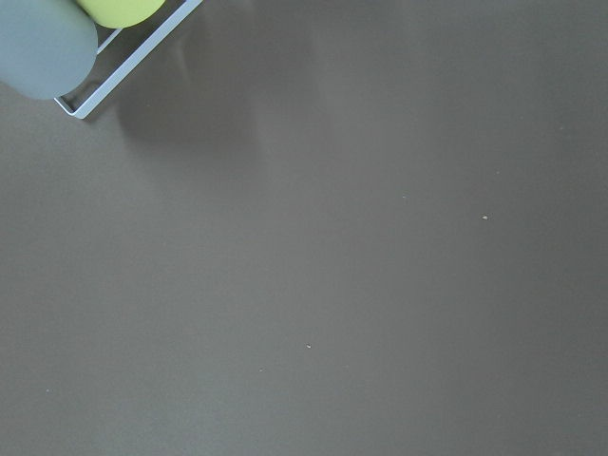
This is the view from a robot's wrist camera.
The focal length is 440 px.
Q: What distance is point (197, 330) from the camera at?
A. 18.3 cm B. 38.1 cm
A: B. 38.1 cm
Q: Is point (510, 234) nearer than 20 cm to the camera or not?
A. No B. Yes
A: A. No
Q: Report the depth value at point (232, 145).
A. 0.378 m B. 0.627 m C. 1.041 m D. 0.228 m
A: A. 0.378 m
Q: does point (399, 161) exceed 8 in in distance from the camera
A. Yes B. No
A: A. Yes
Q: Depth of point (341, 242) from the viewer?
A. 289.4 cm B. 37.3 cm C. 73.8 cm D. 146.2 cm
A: B. 37.3 cm
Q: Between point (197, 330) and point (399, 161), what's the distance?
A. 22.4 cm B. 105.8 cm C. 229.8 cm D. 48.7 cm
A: A. 22.4 cm
